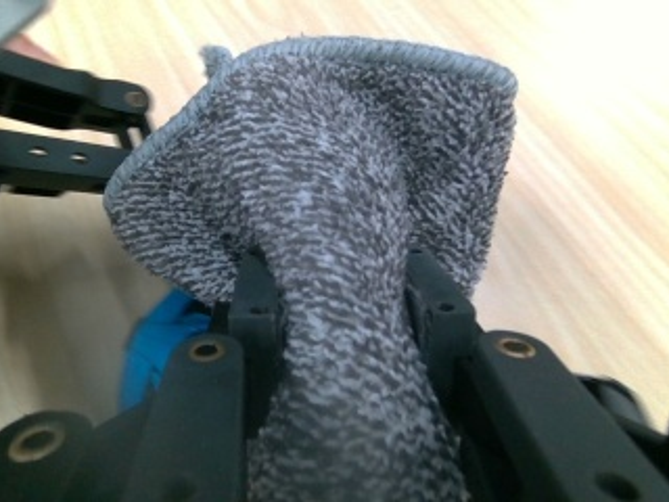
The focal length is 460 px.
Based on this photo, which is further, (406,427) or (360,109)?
(360,109)

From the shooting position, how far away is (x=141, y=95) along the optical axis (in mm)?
136

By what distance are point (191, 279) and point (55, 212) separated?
12.3 centimetres

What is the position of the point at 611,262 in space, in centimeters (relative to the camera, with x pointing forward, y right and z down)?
(18.1, 10.4, 0.4)

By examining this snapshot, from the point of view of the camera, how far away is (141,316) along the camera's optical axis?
6.32 inches

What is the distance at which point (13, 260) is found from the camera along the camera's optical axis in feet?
0.548

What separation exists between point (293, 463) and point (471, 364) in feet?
0.099

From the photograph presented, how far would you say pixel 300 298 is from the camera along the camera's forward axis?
0.243ft

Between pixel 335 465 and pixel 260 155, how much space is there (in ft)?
0.175

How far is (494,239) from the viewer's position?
7.16 inches

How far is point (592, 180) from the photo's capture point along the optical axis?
0.196 meters

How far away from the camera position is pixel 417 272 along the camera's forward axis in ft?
0.279

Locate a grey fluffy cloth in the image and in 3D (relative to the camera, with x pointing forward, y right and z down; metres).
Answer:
(341,197), at (0.081, 0.001, -0.009)

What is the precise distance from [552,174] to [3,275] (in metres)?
0.224

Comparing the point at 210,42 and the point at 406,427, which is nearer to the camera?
the point at 406,427

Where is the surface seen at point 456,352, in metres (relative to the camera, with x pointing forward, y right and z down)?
(0.074, 0.019, 0.016)

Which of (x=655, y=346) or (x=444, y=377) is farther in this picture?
(x=655, y=346)

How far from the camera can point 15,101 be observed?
0.117m
